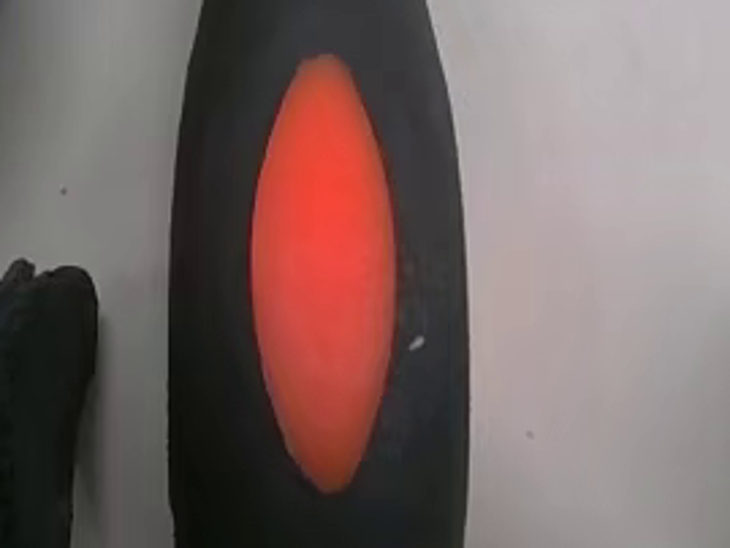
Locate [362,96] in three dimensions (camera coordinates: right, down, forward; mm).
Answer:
(0, -15, 88)

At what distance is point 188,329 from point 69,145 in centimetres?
3.1

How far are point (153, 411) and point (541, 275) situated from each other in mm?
40

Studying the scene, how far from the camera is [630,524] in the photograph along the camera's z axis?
9.7 centimetres

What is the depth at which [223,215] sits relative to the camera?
0.085 meters

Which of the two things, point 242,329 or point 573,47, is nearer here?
point 242,329

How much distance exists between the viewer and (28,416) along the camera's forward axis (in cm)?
7.7

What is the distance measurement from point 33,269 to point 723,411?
0.066 m

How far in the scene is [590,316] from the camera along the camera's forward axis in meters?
0.103

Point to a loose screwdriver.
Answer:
(310, 183)

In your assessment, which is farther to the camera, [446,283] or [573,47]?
[573,47]

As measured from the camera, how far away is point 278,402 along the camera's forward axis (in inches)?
3.18

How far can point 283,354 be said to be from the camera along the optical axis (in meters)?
0.081

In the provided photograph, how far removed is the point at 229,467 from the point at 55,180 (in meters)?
0.039

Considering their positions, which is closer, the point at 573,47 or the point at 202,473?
the point at 202,473

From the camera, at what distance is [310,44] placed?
0.089 metres

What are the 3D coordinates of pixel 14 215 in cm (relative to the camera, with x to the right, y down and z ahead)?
(-3.4, -0.6, 10.3)

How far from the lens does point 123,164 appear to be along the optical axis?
0.105m
